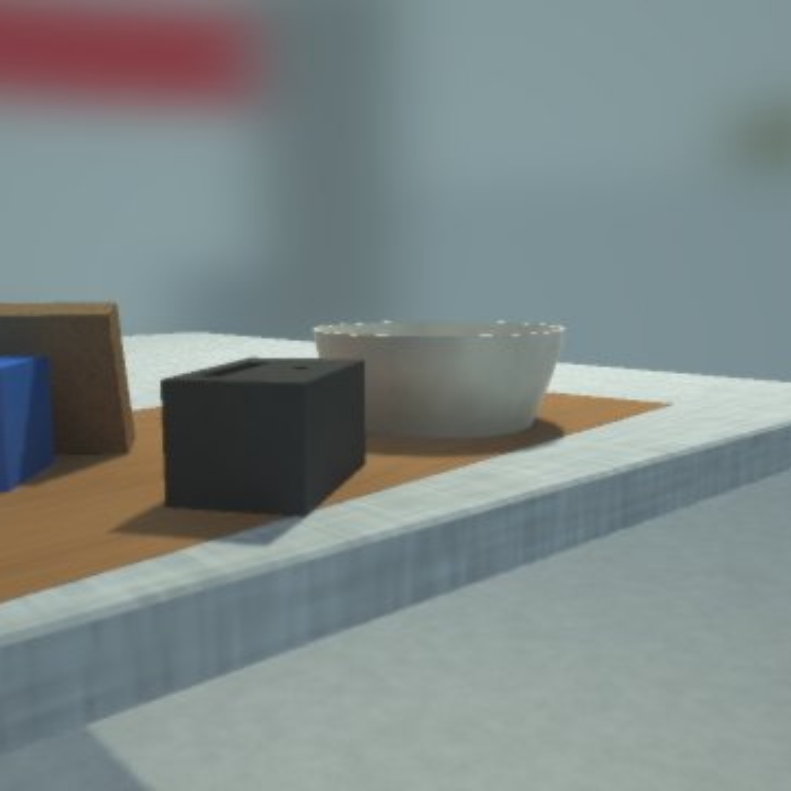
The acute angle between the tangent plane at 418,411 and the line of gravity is 21 deg.
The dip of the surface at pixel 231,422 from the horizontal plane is 90 deg.
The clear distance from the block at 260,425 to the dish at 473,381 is 0.05 m.
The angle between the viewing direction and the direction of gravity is 82 deg.
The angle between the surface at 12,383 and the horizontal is 90 deg.
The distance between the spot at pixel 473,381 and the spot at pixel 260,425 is 0.16 m.
